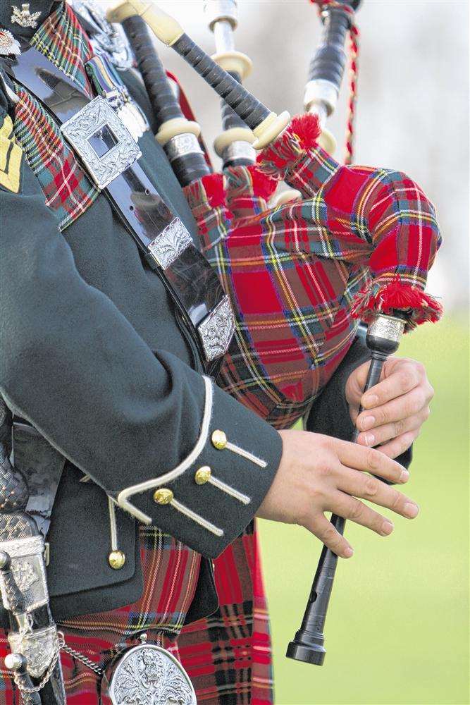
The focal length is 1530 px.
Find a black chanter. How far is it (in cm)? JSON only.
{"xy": [328, 560], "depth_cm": 148.6}
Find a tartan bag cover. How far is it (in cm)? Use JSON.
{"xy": [311, 265], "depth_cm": 153.6}
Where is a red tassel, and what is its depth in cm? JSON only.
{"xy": [397, 302], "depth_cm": 145.2}
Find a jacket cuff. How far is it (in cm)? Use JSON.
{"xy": [211, 479], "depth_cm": 136.0}
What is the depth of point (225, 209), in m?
1.606
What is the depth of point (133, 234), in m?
1.464
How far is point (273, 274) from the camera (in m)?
1.548
